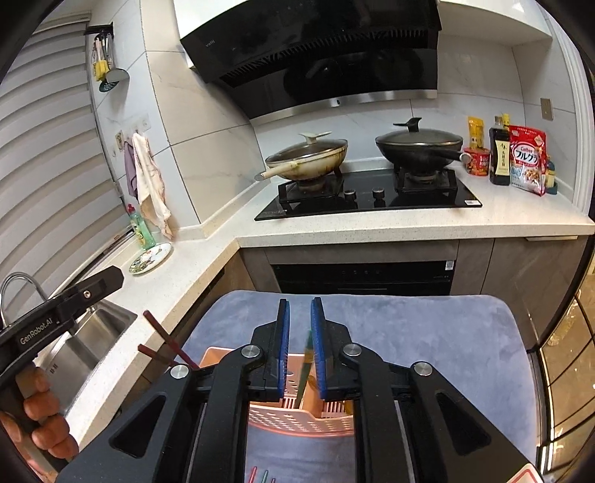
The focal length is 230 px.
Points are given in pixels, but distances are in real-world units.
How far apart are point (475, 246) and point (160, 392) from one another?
70.5cm

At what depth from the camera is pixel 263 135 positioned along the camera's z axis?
1.096 m

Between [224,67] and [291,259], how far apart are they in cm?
77.3

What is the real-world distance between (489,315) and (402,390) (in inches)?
16.86

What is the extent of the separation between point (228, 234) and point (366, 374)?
75.2 centimetres

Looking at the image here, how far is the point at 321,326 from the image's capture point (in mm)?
95

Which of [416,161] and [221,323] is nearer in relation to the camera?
[221,323]

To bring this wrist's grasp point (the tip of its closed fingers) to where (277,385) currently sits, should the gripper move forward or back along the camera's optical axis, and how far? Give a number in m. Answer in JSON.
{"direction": "back", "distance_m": 0.063}

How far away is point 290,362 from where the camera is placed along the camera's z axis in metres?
0.238

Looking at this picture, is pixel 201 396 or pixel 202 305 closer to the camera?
pixel 201 396

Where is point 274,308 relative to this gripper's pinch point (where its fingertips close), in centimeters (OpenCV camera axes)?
(-5.6, 9.5, 37.0)

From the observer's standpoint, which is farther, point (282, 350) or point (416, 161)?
point (416, 161)

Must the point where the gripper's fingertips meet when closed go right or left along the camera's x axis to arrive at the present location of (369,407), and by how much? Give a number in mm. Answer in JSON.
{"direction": "right", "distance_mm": 19}

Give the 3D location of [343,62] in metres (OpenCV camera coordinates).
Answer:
(0.170, -0.724, 0.664)

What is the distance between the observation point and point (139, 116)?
0.572m

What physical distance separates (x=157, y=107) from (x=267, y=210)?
0.563m

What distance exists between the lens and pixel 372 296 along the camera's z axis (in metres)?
0.458

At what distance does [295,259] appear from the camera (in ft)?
2.372

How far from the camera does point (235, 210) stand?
3.091 ft

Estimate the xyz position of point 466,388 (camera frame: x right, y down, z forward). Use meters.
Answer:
(0.254, 0.212, 0.232)

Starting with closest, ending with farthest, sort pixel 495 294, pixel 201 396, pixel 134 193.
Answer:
1. pixel 201 396
2. pixel 495 294
3. pixel 134 193

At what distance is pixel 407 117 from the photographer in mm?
835

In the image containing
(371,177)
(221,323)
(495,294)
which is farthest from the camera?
(371,177)

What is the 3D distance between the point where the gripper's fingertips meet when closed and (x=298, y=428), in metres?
0.217

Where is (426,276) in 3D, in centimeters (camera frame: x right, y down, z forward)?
(38.1, 7.9, 61.3)

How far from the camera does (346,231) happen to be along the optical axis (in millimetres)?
600

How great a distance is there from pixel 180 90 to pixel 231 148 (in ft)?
1.218
